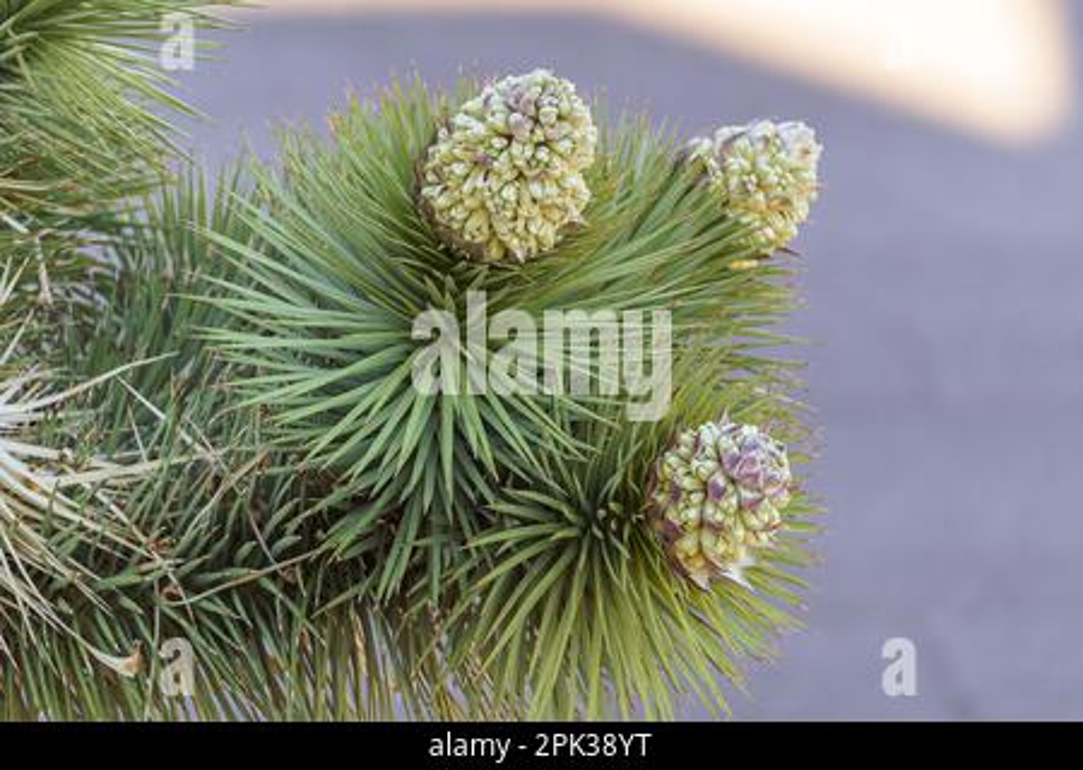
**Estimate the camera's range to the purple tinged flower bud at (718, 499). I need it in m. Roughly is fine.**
1.8

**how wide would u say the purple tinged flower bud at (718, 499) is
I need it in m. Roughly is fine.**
0.1

